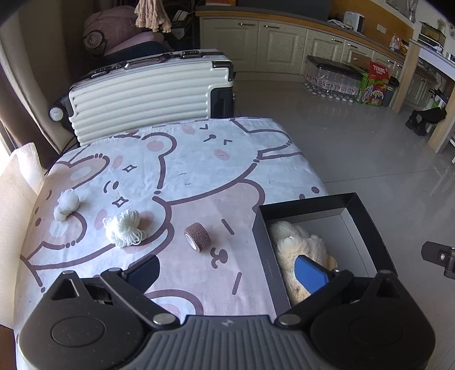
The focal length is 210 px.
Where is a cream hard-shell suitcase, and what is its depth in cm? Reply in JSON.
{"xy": [148, 97], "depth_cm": 48.3}
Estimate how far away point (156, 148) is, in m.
0.505
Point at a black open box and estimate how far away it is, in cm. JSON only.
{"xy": [352, 199], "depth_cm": 35.1}
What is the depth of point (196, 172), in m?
0.452
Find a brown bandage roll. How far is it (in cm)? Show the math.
Location: (196, 237)
Edge pixels: (190, 225), (205, 248)
Span in pixels = sqrt((205 - 190)**2 + (248 - 225)**2) = 27 px
Actual span ~ 4.3 cm
Distance = focal length * actual span / span in pixels = 210 * 4.3 / 27 = 33.4 cm
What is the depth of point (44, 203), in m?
0.403
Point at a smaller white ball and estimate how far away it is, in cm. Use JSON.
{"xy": [66, 205], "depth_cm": 35.4}
